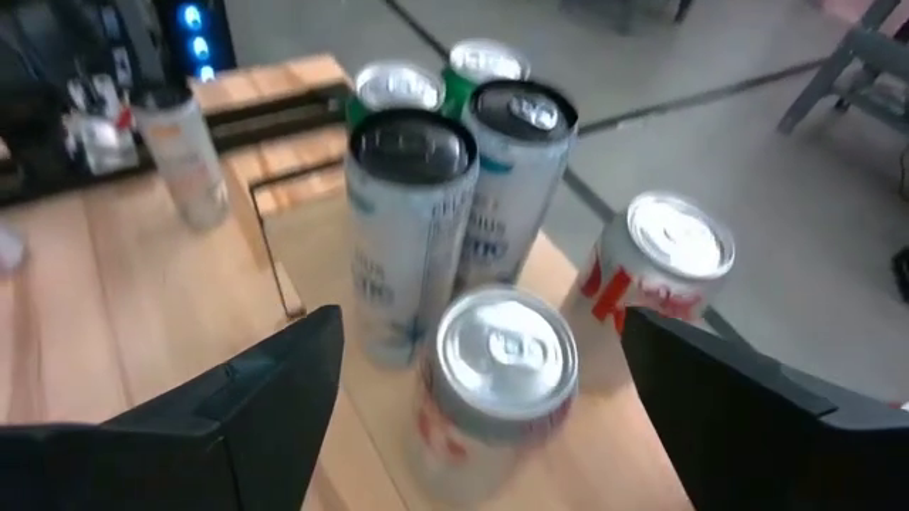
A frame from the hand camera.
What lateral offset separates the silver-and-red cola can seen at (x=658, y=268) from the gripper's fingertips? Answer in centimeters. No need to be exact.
Looks like 9 centimeters right.

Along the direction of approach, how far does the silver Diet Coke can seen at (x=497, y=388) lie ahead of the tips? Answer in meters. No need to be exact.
0.04 meters forward.

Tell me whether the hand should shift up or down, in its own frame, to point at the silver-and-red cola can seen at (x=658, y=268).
You'd move down.

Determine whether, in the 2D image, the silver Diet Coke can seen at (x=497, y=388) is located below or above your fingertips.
In the 2D image, the silver Diet Coke can seen at (x=497, y=388) is below the fingertips.

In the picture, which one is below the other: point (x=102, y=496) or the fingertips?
Point (x=102, y=496) appears below the fingertips in the picture.

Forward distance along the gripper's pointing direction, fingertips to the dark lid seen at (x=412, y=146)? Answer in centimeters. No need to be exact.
Looks like 10 centimeters.

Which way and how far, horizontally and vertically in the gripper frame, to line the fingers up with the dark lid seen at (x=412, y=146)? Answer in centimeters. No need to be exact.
It's 3 centimeters left and 3 centimeters up.

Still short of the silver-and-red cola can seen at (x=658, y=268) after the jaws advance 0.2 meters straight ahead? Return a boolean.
False

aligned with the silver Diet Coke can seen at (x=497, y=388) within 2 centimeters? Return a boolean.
False

